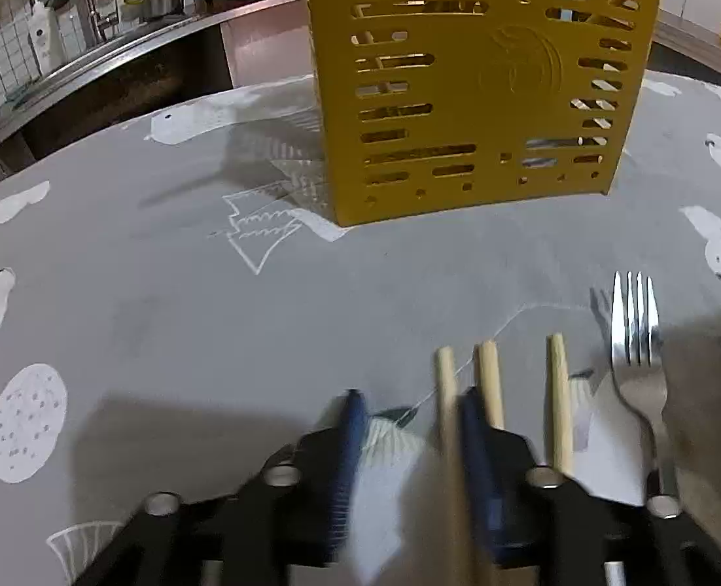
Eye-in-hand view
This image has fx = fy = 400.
Estimate the distance between the camera and pixel 520,297.
Approx. 14.8 cm
Estimate the distance between the camera and pixel 417,91.
Approx. 14.0 cm
Estimate the distance between the camera and pixel 399,483.
Approx. 11.0 cm
